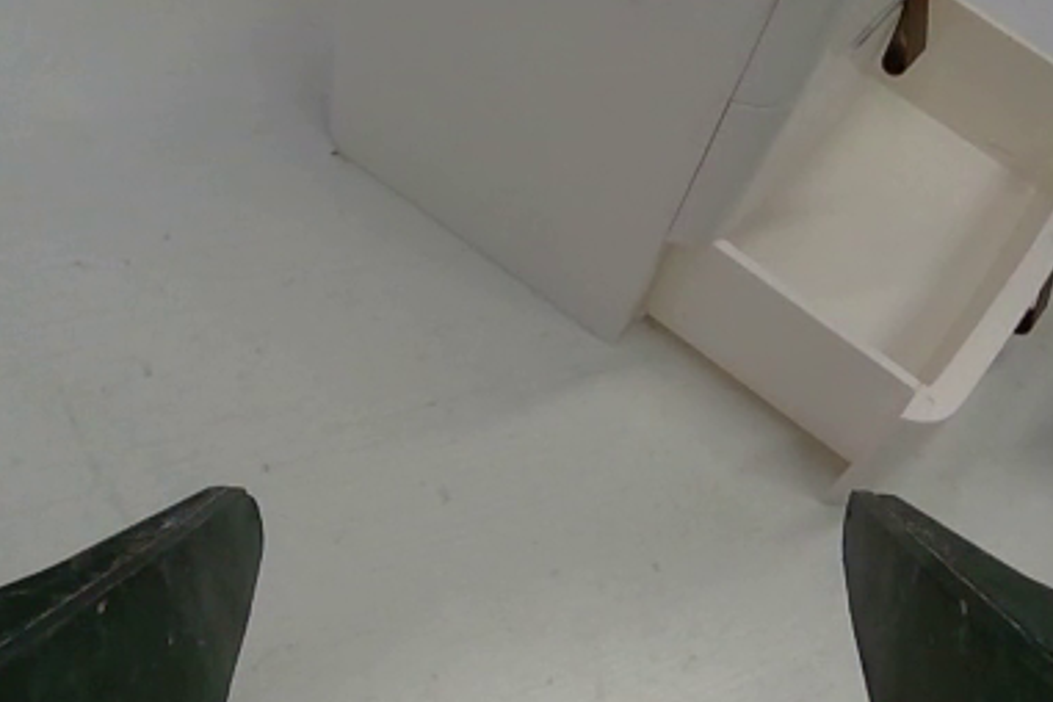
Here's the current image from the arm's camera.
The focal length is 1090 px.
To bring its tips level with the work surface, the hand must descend 25.8 cm.
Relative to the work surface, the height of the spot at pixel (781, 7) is 19.2 cm.
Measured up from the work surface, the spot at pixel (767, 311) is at 6.1 cm.
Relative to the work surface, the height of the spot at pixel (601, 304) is 2.3 cm.
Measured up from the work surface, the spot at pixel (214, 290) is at 0.0 cm.
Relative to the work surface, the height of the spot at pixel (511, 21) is 13.1 cm.
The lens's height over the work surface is 39.2 cm.
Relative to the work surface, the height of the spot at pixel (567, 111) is 10.9 cm.
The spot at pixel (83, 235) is 0.0 cm above the work surface.
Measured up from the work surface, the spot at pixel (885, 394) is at 6.4 cm.
